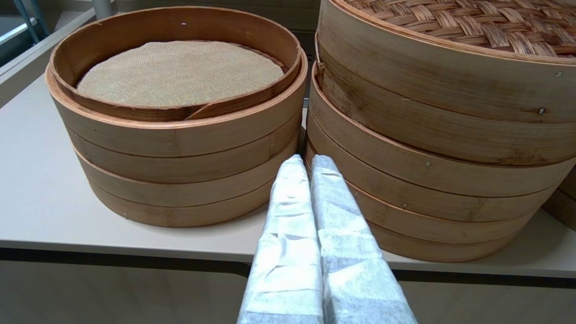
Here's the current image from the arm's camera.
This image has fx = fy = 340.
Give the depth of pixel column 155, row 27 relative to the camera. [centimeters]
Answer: It's about 41.3cm away.
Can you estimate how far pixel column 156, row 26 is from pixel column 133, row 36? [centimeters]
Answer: Estimated: 3.0cm.
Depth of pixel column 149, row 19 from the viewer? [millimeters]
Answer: Estimated at 405mm.
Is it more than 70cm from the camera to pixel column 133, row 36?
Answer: No.
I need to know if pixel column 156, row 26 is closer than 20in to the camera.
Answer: Yes.
